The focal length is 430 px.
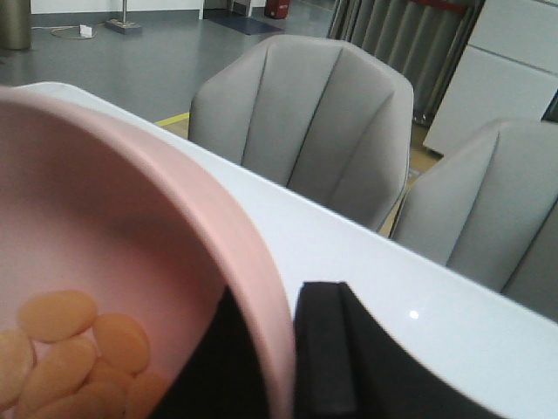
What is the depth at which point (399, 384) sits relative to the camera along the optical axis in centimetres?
7.4

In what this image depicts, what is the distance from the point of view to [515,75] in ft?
7.858

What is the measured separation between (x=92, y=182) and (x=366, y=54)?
35.11 inches

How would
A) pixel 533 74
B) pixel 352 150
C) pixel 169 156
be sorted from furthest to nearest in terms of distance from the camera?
pixel 533 74 > pixel 352 150 > pixel 169 156

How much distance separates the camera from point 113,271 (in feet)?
0.522

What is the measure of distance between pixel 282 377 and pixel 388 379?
23 mm

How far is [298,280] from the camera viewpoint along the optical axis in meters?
0.524

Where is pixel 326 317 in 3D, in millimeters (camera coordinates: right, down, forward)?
(11, 28, 104)

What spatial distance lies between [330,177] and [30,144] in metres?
0.815

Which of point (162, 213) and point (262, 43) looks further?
point (262, 43)

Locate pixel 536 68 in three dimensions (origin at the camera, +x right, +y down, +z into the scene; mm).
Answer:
(1377, -715, 2335)

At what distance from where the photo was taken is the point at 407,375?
0.077m

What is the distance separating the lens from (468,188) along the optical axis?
2.627ft

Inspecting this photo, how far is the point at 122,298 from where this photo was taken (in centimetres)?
16.0

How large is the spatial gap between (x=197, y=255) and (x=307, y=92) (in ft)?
2.721

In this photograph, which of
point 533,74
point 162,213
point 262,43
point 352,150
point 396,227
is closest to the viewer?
point 162,213

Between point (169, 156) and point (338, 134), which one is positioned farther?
point (338, 134)

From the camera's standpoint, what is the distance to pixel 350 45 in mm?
943

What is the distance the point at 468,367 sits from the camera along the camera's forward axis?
46.8 cm

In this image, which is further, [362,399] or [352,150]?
[352,150]

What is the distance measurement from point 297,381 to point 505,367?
1.585 feet

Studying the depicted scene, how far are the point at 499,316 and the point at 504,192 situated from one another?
0.327 m

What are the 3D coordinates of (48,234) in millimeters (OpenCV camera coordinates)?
(-83, 12, 153)
